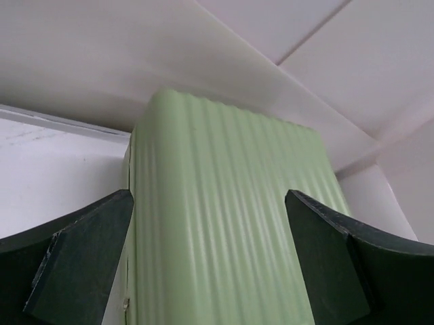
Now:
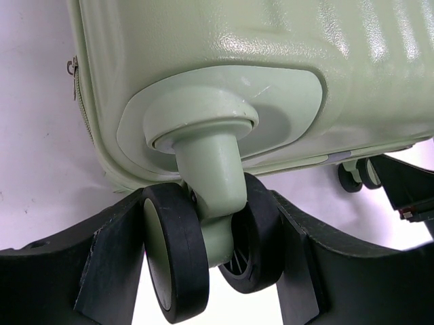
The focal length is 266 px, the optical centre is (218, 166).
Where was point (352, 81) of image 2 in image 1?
out of view
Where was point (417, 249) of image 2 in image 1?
on the gripper
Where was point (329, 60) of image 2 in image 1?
out of view
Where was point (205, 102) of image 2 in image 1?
out of view
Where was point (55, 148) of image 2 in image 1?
out of view
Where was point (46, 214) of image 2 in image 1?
out of view
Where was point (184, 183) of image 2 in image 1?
out of view
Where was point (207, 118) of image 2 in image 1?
out of view
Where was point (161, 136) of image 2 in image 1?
out of view
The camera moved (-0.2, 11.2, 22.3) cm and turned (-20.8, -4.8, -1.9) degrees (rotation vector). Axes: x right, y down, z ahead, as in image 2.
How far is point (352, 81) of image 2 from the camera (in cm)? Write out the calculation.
Same point in image 1: out of view, so can't triangulate
Depth: about 11.2 cm
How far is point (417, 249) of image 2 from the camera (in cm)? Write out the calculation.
Same point in image 1: it moves with the camera, so can't triangulate
Depth: about 4.0 cm
